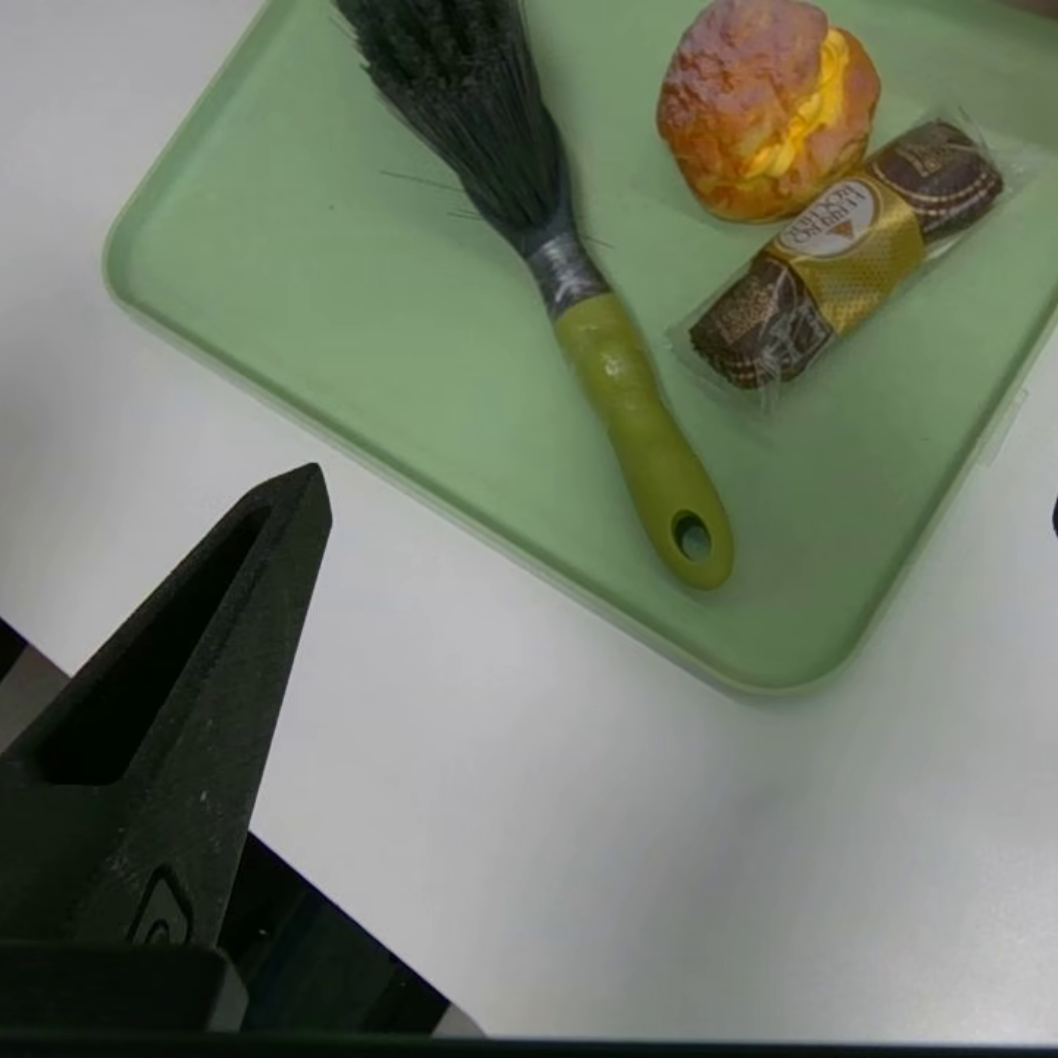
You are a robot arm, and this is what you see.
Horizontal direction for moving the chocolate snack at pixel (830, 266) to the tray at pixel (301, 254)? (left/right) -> left
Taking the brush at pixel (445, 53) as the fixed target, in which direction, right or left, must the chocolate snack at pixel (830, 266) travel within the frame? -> left
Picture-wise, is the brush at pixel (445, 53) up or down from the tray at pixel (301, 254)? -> up
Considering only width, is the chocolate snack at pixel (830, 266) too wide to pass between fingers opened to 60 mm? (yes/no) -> no
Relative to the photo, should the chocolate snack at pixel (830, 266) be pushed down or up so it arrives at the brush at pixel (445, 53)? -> up
